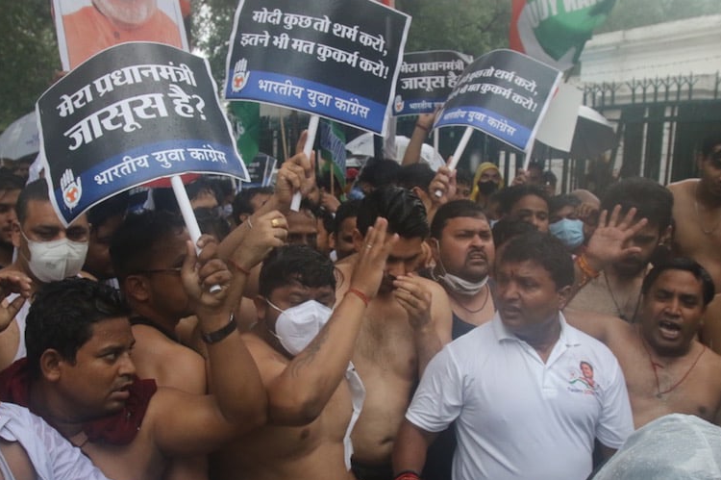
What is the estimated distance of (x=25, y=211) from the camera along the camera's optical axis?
329cm

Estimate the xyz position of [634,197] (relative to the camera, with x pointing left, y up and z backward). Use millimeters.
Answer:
(-1489, 228, -4073)

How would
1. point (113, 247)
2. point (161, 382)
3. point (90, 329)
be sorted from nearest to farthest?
point (90, 329) < point (161, 382) < point (113, 247)

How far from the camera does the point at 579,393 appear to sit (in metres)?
2.72

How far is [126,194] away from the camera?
439 cm

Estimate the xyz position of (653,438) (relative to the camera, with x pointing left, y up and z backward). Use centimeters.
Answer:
(-62, -42, -159)

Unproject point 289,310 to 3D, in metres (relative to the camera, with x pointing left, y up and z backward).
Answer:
(0.26, -0.26, -2.69)

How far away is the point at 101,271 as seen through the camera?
407 centimetres

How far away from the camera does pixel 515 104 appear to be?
4.93 meters

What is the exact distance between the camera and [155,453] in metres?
2.23

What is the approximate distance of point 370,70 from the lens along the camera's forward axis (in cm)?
330

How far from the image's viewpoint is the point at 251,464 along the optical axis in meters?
2.55

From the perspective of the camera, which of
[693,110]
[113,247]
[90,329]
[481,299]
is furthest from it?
[693,110]

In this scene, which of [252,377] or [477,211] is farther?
[477,211]

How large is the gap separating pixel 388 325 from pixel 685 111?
514 cm

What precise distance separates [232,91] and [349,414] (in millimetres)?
1469

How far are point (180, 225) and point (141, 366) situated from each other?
683mm

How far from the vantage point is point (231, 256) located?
2868 mm

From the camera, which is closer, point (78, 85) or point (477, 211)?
point (78, 85)

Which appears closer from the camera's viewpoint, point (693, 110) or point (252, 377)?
point (252, 377)

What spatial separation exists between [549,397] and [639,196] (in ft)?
5.85

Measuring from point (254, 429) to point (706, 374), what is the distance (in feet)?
6.15

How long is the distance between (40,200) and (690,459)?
282cm
